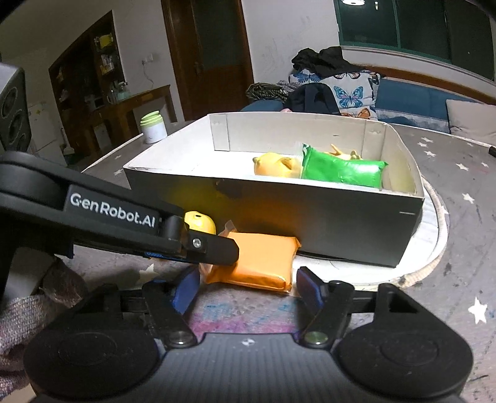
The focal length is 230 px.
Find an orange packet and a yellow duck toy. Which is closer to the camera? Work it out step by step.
Orange packet: pixel (257, 260), depth ≈ 16.2 cm
Yellow duck toy: pixel (276, 166), depth ≈ 21.8 cm
Depths: 16.2 < 21.8
Closer to the camera: orange packet
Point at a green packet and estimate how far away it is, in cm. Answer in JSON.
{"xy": [341, 170], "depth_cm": 16.5}
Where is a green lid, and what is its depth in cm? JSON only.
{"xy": [151, 118], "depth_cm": 52.4}
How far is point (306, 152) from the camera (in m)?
0.18
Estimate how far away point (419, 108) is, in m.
1.29
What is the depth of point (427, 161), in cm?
29.5
